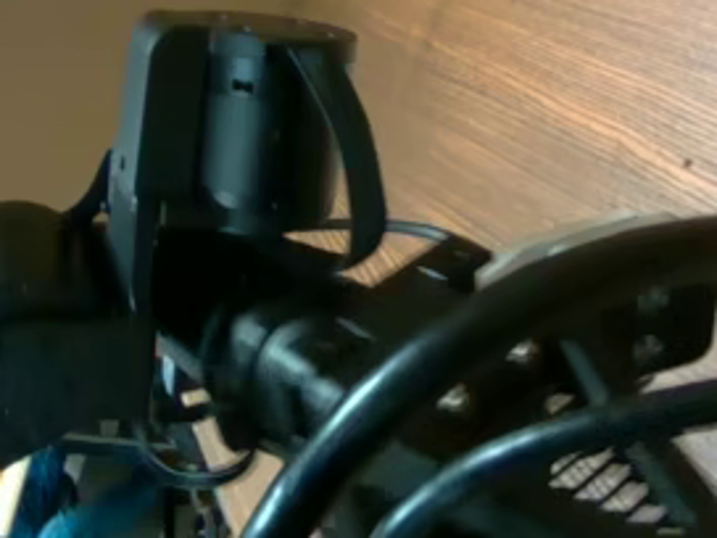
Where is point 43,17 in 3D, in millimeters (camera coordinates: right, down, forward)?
(-286, -229, 744)

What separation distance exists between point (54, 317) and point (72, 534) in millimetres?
2343

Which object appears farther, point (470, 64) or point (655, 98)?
point (470, 64)

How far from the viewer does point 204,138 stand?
8.20 inches

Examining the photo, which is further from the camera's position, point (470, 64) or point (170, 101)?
point (470, 64)

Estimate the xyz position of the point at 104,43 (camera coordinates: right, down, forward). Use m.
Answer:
(-0.238, -0.211, 0.773)

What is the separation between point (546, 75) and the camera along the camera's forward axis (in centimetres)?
46.9

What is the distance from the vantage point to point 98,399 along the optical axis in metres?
0.24

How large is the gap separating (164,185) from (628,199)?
0.26 m

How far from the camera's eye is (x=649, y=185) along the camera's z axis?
0.40 meters

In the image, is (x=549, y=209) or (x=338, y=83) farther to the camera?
(x=549, y=209)

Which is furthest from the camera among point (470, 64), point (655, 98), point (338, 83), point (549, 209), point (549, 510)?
point (470, 64)

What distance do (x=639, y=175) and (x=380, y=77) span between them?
10.52 inches

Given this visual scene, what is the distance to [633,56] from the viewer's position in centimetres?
41.8

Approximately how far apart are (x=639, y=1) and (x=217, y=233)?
0.927 feet

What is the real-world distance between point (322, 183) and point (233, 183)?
0.02 meters

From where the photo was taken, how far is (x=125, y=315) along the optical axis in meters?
0.23

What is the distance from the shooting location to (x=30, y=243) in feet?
0.79

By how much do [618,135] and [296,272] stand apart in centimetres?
24.7

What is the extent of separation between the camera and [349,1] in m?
0.69

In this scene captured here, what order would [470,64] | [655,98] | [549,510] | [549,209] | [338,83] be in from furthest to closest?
1. [470,64]
2. [549,209]
3. [655,98]
4. [338,83]
5. [549,510]

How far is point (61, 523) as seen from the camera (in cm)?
233.1

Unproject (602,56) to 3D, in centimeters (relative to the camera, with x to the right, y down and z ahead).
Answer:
(11.8, -10.4, 43.7)
